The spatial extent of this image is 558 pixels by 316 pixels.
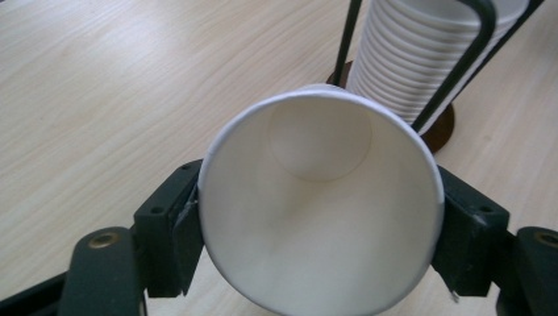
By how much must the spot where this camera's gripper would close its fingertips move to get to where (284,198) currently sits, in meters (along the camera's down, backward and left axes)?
(0.009, -0.005, 0.007)

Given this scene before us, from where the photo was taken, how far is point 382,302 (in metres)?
0.080

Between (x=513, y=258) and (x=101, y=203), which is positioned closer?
(x=513, y=258)

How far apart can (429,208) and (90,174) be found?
0.217 m

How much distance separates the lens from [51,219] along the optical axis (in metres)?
0.188

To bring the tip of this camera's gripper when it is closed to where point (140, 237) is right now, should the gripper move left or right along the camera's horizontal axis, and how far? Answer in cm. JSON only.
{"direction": "left", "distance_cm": 4.2}

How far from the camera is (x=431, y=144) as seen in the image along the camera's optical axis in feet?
0.698

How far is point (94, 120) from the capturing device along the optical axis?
0.225 m

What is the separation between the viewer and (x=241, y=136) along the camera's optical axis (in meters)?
0.091

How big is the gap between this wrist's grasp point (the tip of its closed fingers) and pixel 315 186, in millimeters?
19

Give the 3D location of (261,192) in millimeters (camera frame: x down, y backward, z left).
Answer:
(13, -110, 7)

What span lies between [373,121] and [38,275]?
21.0 centimetres

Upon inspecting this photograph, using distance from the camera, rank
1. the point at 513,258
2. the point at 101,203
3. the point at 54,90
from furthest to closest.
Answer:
the point at 54,90 → the point at 101,203 → the point at 513,258

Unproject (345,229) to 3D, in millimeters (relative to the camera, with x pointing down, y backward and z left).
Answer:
(25, -101, -24)

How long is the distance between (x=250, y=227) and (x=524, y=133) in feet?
0.843

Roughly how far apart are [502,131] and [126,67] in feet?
1.068

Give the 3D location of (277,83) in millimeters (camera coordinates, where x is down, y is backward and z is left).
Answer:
(-65, -250, 2)

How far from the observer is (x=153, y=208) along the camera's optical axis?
69mm

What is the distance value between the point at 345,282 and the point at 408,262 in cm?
2.0

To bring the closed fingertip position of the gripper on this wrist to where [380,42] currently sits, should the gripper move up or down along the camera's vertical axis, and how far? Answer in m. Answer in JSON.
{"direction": "up", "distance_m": 0.071}

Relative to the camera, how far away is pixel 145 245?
68 mm

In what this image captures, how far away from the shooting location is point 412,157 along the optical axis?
8.3 centimetres

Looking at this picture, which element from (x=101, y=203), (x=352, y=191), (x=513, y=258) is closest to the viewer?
(x=513, y=258)

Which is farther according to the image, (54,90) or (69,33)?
(69,33)

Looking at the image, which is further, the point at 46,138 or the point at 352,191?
the point at 46,138

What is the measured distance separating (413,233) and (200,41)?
25.9 cm

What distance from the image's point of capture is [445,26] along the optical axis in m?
0.129
